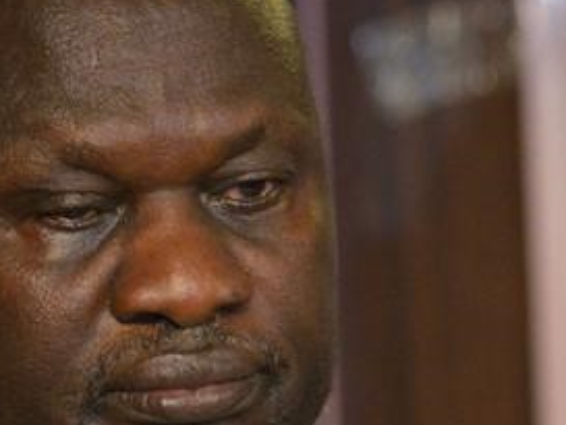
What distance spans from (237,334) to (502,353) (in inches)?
176

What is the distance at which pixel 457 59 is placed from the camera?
24.9 feet

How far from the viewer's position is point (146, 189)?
3.28m

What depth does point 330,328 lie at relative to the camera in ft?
11.4

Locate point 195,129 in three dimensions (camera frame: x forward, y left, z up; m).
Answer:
(3.29, 0.06, 0.06)

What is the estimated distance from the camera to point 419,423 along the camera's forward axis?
25.1 ft

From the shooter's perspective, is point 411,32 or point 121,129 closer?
point 121,129

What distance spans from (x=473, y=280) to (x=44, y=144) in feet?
14.5

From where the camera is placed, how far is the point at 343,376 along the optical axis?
7.59 m

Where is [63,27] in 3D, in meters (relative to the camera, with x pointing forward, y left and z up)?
(3.32, 0.16, 0.13)

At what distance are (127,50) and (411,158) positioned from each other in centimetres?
433

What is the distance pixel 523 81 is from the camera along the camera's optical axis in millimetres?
7710

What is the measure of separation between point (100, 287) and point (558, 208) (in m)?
4.45

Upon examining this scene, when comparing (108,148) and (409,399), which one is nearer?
(108,148)

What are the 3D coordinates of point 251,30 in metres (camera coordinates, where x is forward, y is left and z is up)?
(3.42, 0.02, 0.14)

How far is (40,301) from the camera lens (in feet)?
10.9

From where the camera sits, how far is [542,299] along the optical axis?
771cm

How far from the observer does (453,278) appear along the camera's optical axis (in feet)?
25.1

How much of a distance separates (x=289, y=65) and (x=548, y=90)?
427 centimetres

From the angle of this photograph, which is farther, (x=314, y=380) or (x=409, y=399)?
(x=409, y=399)

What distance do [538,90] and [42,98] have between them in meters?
4.45
